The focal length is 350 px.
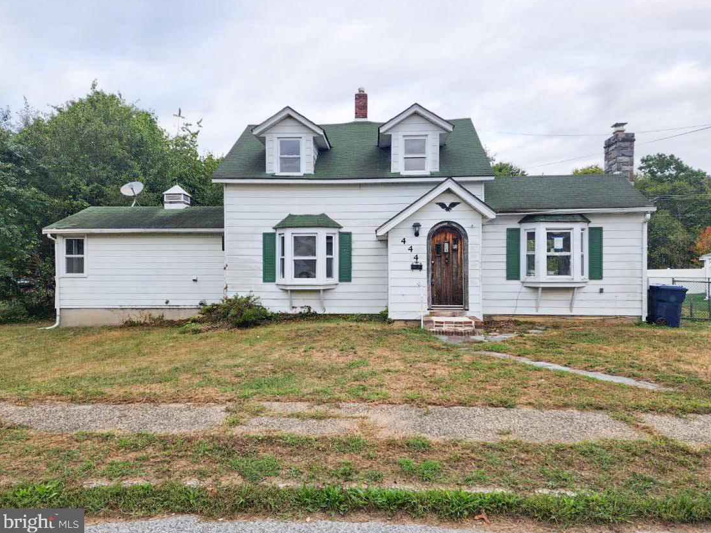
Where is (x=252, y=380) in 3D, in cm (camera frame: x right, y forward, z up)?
(-156, 526, -173)

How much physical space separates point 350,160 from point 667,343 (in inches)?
385

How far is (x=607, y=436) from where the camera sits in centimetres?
342

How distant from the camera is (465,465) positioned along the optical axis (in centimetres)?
293

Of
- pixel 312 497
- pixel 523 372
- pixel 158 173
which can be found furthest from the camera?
pixel 158 173

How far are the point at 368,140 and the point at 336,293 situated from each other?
235 inches

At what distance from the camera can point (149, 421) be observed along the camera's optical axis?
385 cm

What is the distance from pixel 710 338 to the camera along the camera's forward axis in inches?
311

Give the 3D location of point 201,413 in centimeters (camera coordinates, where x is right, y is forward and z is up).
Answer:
(-180, 406, -172)

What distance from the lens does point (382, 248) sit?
36.5ft

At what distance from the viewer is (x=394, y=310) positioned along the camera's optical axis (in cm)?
986

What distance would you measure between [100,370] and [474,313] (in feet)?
28.1

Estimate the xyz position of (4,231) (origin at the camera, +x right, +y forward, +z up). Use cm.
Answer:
(-1261, 1249, 126)

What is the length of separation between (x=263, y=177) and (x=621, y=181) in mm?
11599

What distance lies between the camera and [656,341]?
25.2ft

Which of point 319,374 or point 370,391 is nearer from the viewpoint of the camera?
point 370,391

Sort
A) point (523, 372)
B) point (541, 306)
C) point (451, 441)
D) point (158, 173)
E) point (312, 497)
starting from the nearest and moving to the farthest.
point (312, 497) < point (451, 441) < point (523, 372) < point (541, 306) < point (158, 173)

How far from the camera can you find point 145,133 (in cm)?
2022

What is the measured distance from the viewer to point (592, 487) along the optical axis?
262 centimetres

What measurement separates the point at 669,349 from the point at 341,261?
817 cm

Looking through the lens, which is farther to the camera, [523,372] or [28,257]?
[28,257]

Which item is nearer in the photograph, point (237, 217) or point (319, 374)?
point (319, 374)

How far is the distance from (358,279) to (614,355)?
6781mm
